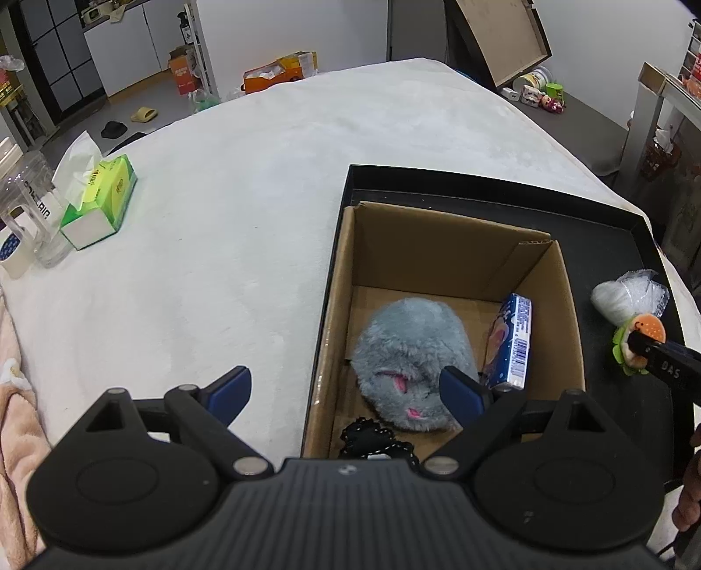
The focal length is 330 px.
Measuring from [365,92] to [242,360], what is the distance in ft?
1.629

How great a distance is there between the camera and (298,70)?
1.121 meters

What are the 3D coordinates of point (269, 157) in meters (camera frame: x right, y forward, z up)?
(-0.104, 0.414, 0.185)

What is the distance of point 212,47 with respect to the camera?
99.8 centimetres

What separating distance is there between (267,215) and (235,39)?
124.2cm

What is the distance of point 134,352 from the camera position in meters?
0.269

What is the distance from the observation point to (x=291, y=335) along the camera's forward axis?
0.895 ft

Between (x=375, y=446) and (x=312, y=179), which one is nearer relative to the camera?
(x=375, y=446)

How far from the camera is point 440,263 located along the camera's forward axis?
0.237 metres

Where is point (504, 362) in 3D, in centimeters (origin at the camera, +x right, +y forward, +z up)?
(10.4, 19.1, -4.5)

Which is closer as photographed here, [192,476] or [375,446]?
[192,476]

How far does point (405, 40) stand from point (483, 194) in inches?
56.11

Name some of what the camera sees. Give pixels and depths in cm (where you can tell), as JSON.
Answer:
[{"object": "white cover", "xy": [246, 228], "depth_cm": 34.3}, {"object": "cardboard box", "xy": [455, 307]}]

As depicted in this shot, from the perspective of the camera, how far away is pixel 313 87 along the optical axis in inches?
20.82

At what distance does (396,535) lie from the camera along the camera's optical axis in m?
0.041

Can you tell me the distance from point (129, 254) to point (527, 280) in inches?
16.84

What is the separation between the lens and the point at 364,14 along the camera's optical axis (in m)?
1.138
